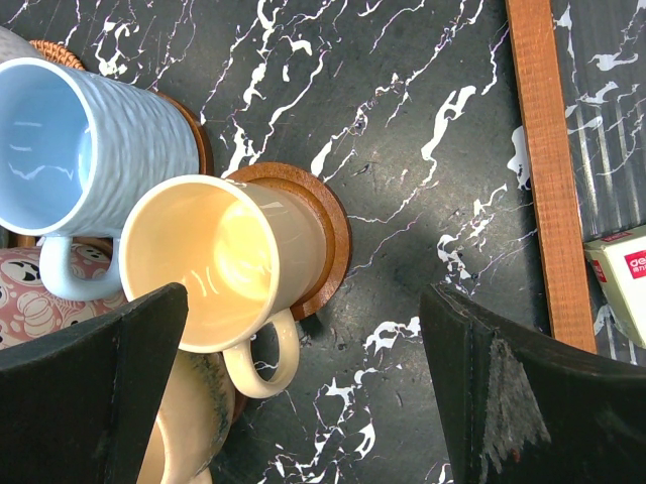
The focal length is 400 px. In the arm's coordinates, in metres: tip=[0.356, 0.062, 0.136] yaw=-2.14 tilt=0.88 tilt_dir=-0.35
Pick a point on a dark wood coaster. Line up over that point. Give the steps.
Dark wood coaster: pixel (328, 237)
Spot straight below the gripper: (350, 266)
Error right in the picture ≈ -0.013 m
Error up in the picture ≈ 0.019 m
Picture right, in the arm's axes = (cos(yaw), sin(yaw)) = (cos(-2.14), sin(-2.14)) = (-0.539, -0.842)
Picture up, in the arm's axes = (-sin(yaw), cos(yaw)) = (0.842, -0.539)
Move = error right · picture right + error up · picture up = -0.013 · (-0.539, -0.842) + 0.019 · (0.842, -0.539) = (0.023, 0.001) m
Target = tip + move = (0.356, 0.062) + (0.023, 0.001) = (0.379, 0.063) m
Distance to move = √(0.023² + 0.001²) = 0.023 m
Lined up to begin with (within 0.02 m)? 0.023 ≥ 0.02, so no
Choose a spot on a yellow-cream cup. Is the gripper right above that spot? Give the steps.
Yellow-cream cup: pixel (217, 262)
Spot straight below the gripper: (350, 266)
Error right in the picture ≈ -0.066 m
Error up in the picture ≈ 0.005 m
Picture right, in the arm's axes = (cos(yaw), sin(yaw)) = (cos(-2.14), sin(-2.14)) = (-0.539, -0.842)
Picture up, in the arm's axes = (-sin(yaw), cos(yaw)) = (0.842, -0.539)
Move = error right · picture right + error up · picture up = -0.066 · (-0.539, -0.842) + 0.005 · (0.842, -0.539) = (0.040, 0.053) m
Target = tip + move = (0.356, 0.062) + (0.040, 0.053) = (0.396, 0.115) m
Distance to move = √(0.040² + 0.053²) = 0.066 m
Lined up (within 0.02 m)? 0.066 ≥ 0.02, so no
